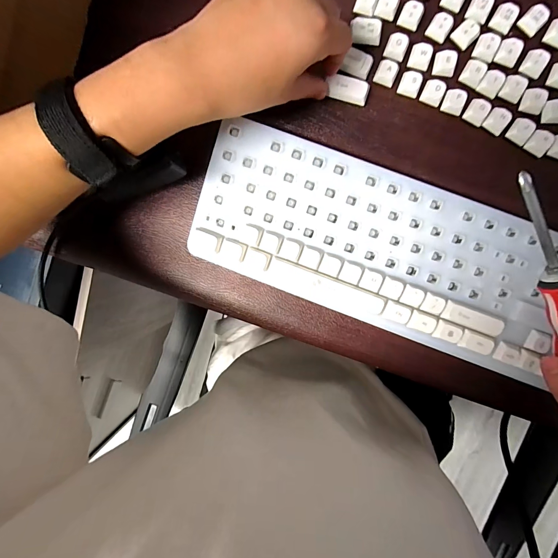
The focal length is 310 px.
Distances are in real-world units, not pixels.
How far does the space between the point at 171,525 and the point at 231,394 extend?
0.12m

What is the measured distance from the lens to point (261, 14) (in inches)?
7.27

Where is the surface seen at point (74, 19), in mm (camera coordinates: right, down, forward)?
(-180, -228, 274)

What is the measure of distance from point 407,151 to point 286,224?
0.13 m

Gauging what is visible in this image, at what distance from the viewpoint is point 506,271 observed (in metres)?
0.26

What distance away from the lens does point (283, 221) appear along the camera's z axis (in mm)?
274

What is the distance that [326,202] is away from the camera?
26.8 cm

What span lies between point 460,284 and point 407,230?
66 mm

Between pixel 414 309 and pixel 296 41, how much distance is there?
0.22 metres

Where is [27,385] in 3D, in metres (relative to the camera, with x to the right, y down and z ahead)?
(-0.170, 0.072, 0.211)

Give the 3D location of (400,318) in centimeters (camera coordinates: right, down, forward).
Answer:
(10.5, 3.4, 27.0)

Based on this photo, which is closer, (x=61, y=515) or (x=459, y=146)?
(x=61, y=515)

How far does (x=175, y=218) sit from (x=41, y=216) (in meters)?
0.11

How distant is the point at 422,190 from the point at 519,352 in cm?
16.2

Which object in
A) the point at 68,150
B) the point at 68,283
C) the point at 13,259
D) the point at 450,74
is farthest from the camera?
the point at 68,283

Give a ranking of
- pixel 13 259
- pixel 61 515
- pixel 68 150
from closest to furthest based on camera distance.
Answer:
pixel 61 515, pixel 68 150, pixel 13 259

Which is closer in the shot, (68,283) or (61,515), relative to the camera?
(61,515)

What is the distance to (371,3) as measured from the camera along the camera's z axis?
0.26m

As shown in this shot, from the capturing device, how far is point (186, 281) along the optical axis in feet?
1.01

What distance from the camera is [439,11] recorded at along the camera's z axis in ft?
0.86

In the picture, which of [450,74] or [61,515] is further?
[450,74]

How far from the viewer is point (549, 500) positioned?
40.2 cm

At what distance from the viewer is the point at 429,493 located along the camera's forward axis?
0.721 ft
